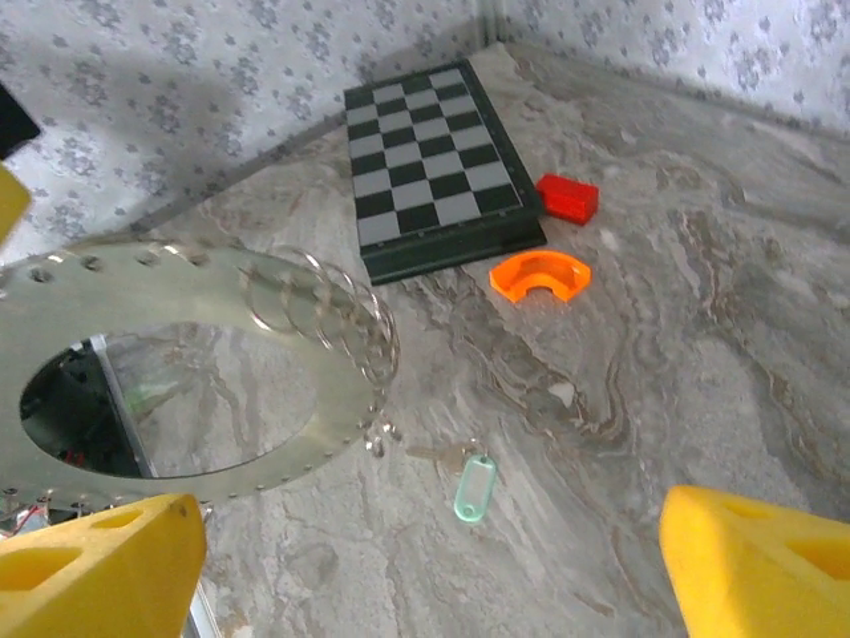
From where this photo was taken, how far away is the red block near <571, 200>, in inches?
20.0 in
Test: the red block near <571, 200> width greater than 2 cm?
yes
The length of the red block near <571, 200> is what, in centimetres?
5.7 cm
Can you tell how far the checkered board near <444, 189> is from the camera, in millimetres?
533 mm
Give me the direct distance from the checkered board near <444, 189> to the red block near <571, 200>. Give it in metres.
0.128 m
